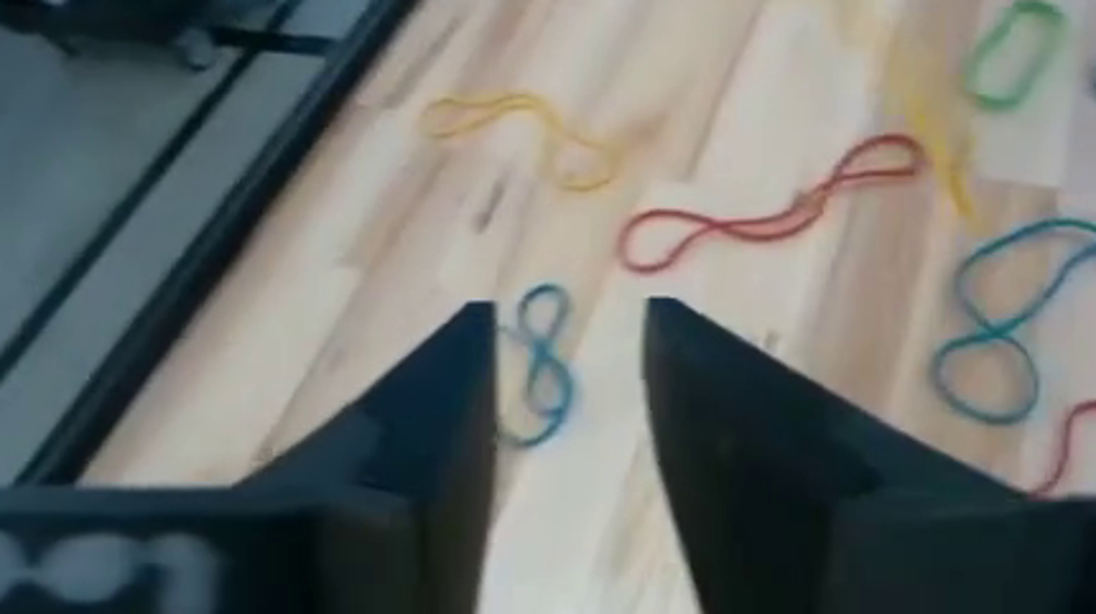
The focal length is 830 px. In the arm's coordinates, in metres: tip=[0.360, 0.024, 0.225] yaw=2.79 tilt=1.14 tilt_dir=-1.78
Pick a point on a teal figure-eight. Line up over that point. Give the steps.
Teal figure-eight: at (536, 360)
Where the gripper would land: below the image
Offset right in the image ≈ -0.064 m
Offset up in the image ≈ 0.147 m
Image right, in the arm's axes = (cos(yaw), sin(yaw)) = (cos(2.79), sin(2.79)) = (-0.939, 0.344)
Image up, in the arm's axes = (-sin(yaw), cos(yaw)) = (-0.344, -0.939)
Move = offset right × image right + offset up × image up = -0.064 × (-0.939, 0.344) + 0.147 × (-0.344, -0.939) = (0.010, -0.160) m
New position = tip + move = (0.360, 0.024) + (0.010, -0.160) = (0.370, -0.136) m
Length of the move = √(0.010² + (-0.160)²) = 0.160 m
Lined up to begin with (within 0.02 m)? 0.160 ≥ 0.02, so no
